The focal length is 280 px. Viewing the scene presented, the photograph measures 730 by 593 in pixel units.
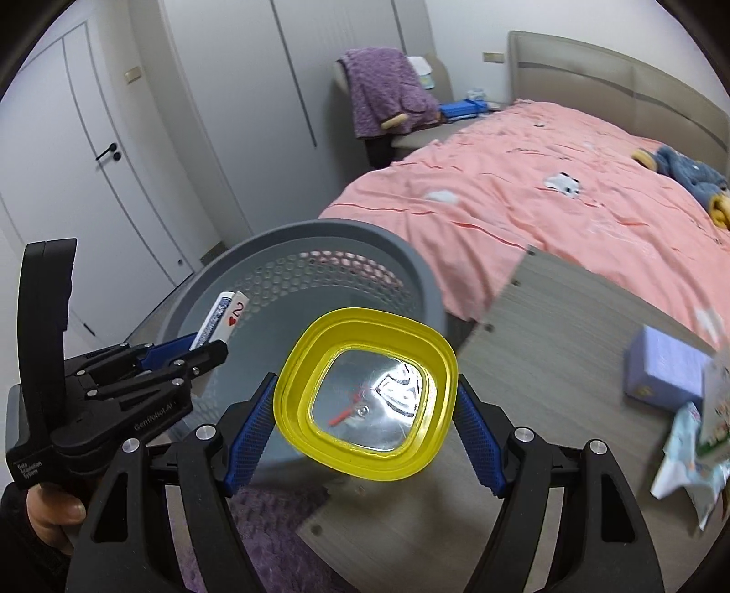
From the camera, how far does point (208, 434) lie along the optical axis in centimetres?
6.9

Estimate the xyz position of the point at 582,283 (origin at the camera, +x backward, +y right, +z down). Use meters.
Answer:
(-0.200, 0.198, -0.020)

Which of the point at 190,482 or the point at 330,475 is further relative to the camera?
the point at 330,475

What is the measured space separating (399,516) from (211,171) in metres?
1.345

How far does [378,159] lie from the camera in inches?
46.47

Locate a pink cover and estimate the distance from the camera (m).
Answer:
(548,196), 0.432 m

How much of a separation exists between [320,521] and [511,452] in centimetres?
12.6

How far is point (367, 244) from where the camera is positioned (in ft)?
0.911

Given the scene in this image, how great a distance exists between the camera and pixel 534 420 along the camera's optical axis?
14.3cm

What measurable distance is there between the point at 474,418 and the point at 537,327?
0.141 metres

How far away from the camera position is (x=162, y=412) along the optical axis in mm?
96

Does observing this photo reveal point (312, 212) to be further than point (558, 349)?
Yes

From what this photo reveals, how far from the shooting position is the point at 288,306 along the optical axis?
14.15 inches

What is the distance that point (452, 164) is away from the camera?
580mm

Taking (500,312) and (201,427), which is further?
(500,312)

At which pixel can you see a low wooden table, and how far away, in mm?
(570, 319), 181 mm

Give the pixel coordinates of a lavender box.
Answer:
(666, 370)

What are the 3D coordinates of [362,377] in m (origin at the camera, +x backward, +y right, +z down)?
(-0.127, -0.002, 0.033)

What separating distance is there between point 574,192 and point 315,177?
4.050ft

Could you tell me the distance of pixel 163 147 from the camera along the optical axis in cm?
106.5

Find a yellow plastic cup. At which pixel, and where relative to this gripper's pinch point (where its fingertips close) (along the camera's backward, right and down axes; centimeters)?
(365, 392), offset (0.6, -0.1, 0.3)
